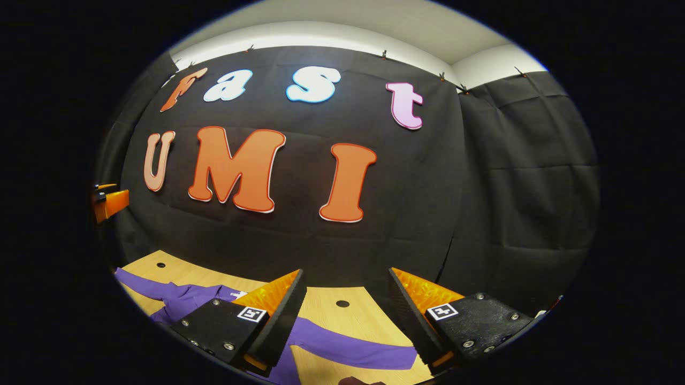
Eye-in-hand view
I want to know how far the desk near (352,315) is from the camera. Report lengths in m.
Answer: ~0.456 m
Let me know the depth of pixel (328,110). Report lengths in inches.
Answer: ~20.0 in
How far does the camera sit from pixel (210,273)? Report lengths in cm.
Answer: ~49.6 cm
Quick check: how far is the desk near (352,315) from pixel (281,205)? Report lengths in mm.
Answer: ~496 mm
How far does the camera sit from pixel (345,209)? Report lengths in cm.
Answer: ~58.0 cm
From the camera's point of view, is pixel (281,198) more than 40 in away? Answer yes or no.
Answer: no
